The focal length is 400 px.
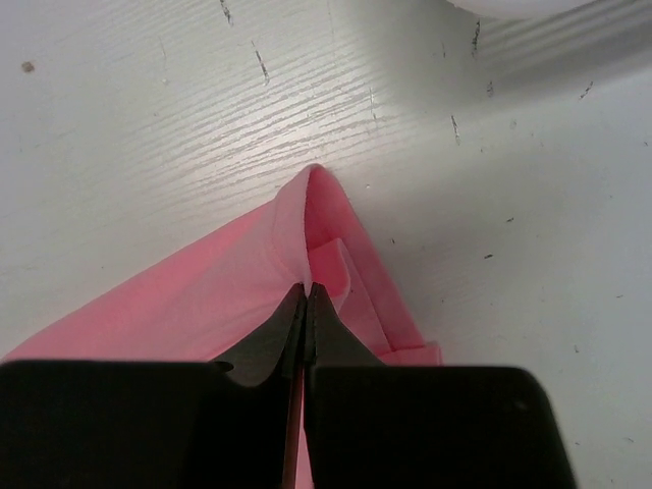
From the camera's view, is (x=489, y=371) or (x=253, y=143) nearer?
(x=489, y=371)

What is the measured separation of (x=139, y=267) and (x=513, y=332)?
0.709 feet

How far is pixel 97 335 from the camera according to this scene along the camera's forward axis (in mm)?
237

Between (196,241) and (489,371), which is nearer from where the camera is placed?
(489,371)

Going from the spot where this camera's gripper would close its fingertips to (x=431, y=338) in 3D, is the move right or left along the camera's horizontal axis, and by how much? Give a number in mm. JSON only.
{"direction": "right", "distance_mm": 66}

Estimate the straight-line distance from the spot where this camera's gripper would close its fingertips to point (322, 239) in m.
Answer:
0.070

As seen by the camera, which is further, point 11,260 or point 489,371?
point 11,260

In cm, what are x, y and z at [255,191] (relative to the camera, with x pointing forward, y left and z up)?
(21.6, 3.8, 3.2)

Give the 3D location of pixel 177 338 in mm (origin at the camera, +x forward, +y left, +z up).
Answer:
(228, 85, -51)

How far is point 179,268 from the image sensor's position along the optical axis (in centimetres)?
22.5

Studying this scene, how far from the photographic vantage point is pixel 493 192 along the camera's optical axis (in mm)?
207

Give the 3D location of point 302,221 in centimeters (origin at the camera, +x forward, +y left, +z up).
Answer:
(19.6, 1.2, 1.4)

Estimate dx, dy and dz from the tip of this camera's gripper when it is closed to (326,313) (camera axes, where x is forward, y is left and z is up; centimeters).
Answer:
(-3.8, -0.6, -0.1)

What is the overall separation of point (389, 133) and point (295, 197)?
0.058 metres

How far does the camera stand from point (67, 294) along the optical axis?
23.7 centimetres

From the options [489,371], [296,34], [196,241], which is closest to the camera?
[489,371]

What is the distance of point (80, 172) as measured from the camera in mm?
221

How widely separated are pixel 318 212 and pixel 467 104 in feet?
0.305

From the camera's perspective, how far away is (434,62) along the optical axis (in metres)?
0.197

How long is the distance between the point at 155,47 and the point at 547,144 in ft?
0.680

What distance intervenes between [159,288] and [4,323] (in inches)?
4.20

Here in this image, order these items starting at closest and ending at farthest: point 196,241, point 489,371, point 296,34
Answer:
point 489,371
point 296,34
point 196,241

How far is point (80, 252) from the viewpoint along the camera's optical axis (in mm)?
231

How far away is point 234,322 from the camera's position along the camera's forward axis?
0.219 metres

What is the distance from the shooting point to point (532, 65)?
193 millimetres

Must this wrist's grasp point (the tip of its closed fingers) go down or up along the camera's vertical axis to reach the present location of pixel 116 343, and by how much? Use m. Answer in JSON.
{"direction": "down", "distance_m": 0.039}

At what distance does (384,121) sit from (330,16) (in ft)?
0.189
